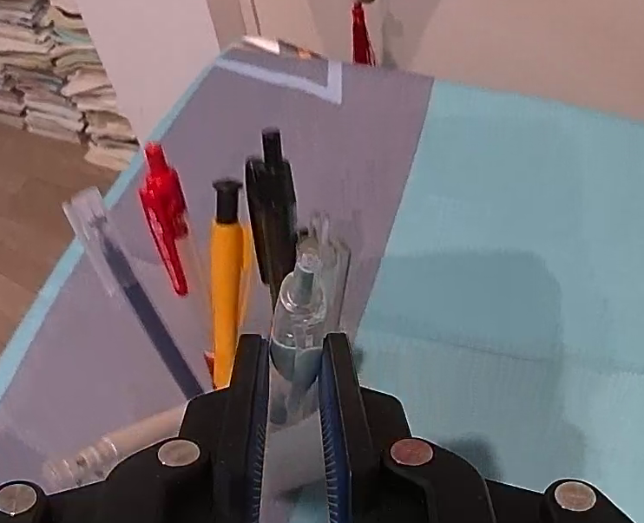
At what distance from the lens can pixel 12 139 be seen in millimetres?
1186

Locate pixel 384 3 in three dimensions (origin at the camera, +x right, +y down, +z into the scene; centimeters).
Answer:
(7.4, -28.6, 54.7)

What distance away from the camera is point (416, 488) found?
0.076 meters

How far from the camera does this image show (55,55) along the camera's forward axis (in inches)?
35.13

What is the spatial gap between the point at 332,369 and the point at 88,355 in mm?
202

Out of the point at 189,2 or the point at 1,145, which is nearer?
the point at 189,2

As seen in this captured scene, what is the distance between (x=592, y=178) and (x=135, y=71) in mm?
650

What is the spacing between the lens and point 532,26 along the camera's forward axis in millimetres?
495

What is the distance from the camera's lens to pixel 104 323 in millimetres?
274

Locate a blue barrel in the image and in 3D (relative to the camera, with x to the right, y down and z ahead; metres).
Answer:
(299, 305), at (-0.005, 0.010, 0.122)

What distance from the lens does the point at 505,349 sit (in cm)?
24.6

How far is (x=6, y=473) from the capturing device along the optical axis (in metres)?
0.229

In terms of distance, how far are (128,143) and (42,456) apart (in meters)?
0.901

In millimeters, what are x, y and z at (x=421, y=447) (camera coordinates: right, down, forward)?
(17, 31, 84)

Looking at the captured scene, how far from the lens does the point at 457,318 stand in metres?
0.258

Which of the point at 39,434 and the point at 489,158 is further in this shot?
the point at 489,158

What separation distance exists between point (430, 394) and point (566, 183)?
0.502ft

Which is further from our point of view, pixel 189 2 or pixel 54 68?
pixel 54 68
